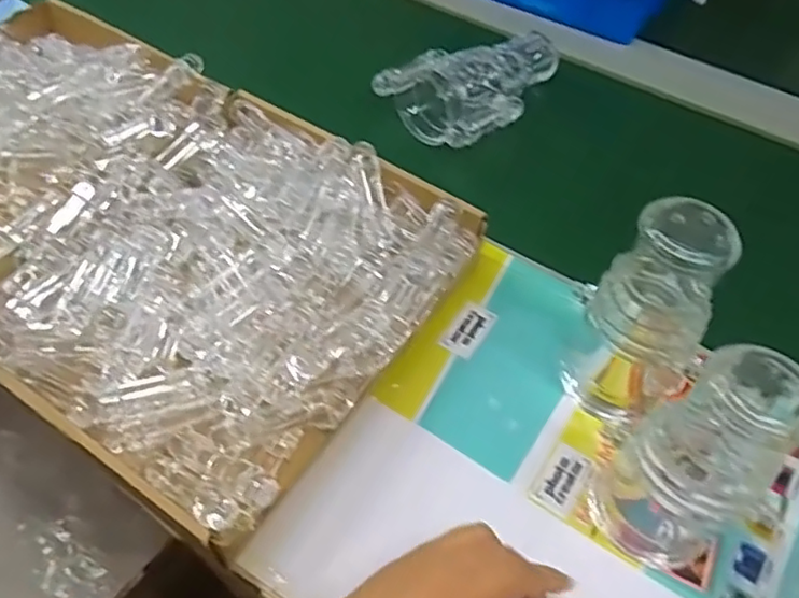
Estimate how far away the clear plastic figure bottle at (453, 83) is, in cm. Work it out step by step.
Edges: (400, 118), (557, 51)
True size ≈ 17.5 cm
Size in pixels = √((557 − 400)² + (118 − 51)²) = 171 px
Focal length ≈ 670 px
Distance = focal length × true size / size in pixels = 670 × 17.5 / 171 = 68.6 cm
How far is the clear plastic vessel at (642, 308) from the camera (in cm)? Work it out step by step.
Edges: (712, 205), (592, 414)
True size ≈ 15.8 cm
Size in pixels = √((712 − 592)² + (414 − 205)²) = 241 px
Distance = focal length × true size / size in pixels = 670 × 15.8 / 241 = 43.9 cm
